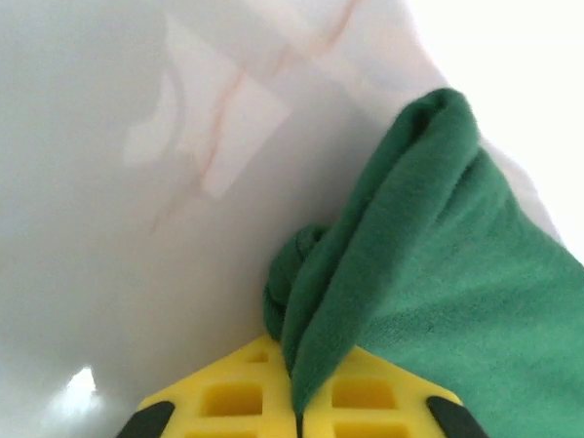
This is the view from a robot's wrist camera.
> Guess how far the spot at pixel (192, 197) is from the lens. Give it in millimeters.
74 millimeters
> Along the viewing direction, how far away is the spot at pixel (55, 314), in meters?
0.070 meters
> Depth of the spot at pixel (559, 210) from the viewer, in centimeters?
13.9 centimeters
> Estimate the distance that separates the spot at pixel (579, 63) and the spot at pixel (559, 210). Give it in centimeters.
5.1 centimeters
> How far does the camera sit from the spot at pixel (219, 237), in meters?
0.080 meters
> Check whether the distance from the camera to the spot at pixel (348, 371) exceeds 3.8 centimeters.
Yes
